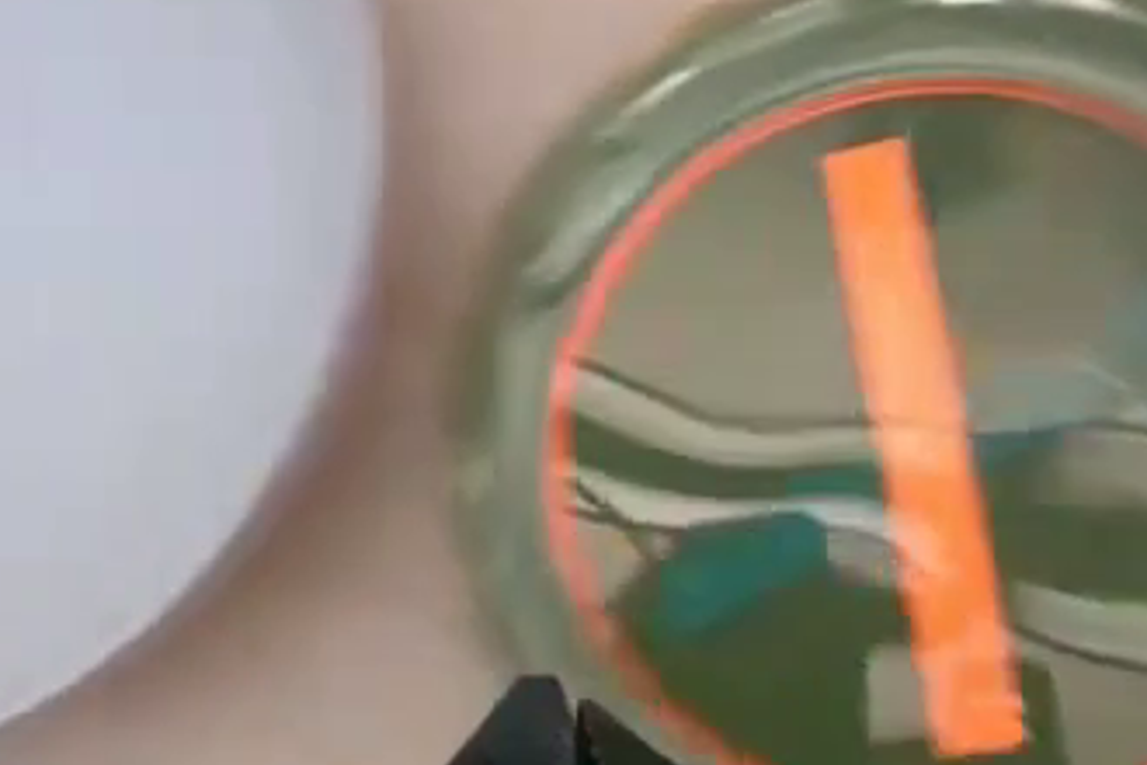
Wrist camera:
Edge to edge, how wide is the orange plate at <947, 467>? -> Side to side, the width of the orange plate at <947, 467> is about 1.3 cm.
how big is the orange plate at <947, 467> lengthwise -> The longest side of the orange plate at <947, 467> is approximately 9.7 cm.
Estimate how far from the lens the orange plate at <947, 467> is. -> The camera is separated from the orange plate at <947, 467> by 17.7 cm.
